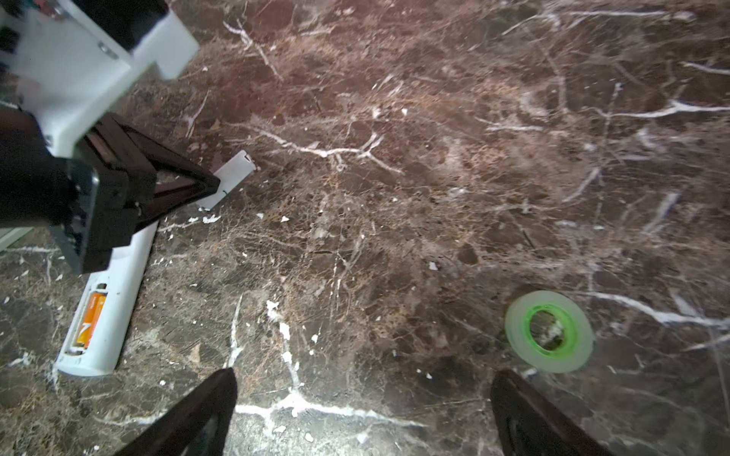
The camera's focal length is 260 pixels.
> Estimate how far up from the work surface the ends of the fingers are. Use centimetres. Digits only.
11.7
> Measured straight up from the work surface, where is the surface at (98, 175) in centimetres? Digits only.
13.7
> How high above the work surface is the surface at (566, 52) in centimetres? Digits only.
0.0
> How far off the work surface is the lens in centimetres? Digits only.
22.0
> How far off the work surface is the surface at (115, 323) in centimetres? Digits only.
1.5
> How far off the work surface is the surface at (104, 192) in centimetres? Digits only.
13.2
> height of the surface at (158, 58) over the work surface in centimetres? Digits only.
14.2
